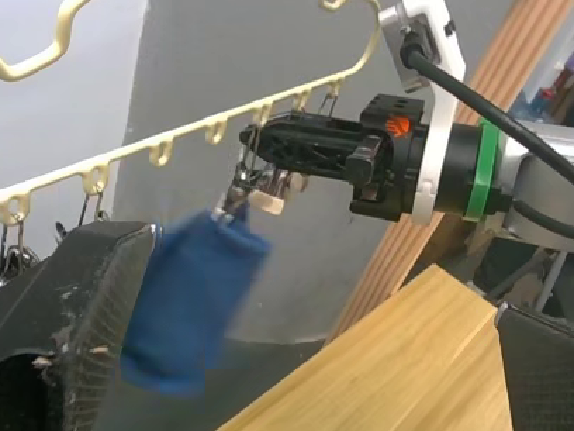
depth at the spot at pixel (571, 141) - 26.0 centimeters
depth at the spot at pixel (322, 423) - 48.3 centimeters
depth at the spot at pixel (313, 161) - 28.7 centimeters
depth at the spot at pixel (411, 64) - 25.3 centimeters
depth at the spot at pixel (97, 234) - 8.4 centimeters
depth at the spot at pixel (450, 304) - 66.3 centimeters
